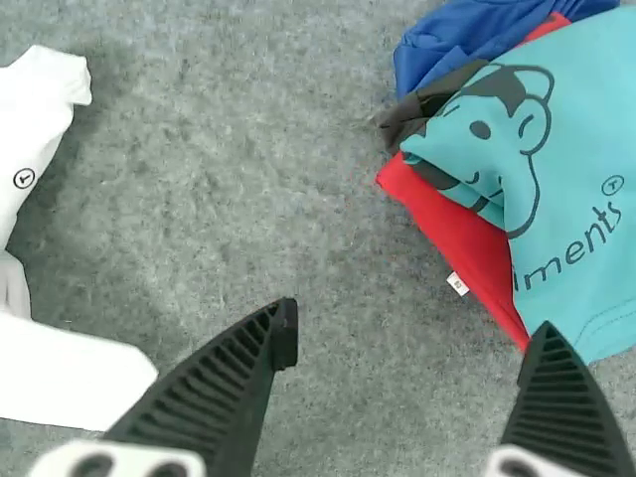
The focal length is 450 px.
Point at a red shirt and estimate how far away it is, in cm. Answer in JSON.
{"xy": [467, 249], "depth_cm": 23.4}
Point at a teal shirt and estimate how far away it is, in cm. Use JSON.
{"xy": [537, 199], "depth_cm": 21.4}
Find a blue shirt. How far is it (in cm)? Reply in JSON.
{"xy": [467, 45], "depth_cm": 27.9}
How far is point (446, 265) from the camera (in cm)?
29.5
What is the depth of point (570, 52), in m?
0.226
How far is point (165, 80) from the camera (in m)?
0.276
